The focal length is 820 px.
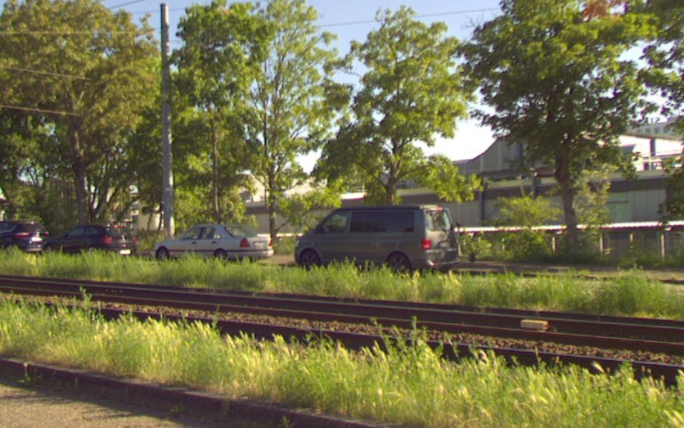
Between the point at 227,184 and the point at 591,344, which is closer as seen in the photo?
the point at 591,344

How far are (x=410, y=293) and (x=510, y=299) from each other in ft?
5.69

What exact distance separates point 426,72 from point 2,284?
2164cm

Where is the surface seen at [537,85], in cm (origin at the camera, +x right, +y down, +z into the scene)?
(541, -353, 2407)

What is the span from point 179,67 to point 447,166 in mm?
11870

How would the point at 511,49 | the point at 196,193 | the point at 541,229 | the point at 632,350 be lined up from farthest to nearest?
the point at 196,193
the point at 541,229
the point at 511,49
the point at 632,350

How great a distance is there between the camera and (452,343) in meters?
9.58

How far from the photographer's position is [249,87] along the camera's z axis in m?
35.8

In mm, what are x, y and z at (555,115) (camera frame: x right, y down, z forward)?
(6648, -3034, 27213)

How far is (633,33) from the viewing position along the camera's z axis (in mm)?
24076

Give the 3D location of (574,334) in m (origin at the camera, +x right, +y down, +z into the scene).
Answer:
(2.65, 1.36, 10.01)

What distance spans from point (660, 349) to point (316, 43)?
101 feet

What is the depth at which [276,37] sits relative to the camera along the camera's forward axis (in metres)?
39.6

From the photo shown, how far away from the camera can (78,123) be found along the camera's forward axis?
38.8m

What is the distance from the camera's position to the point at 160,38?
3663 cm

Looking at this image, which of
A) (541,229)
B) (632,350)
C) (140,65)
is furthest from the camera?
(140,65)

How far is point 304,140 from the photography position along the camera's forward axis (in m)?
35.9

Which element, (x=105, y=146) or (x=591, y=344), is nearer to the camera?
(x=591, y=344)

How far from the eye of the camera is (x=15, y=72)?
3473 centimetres

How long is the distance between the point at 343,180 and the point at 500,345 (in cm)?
2370

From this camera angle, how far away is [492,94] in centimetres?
2796

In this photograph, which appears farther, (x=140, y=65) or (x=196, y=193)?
(x=196, y=193)

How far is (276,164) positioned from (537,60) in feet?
58.3
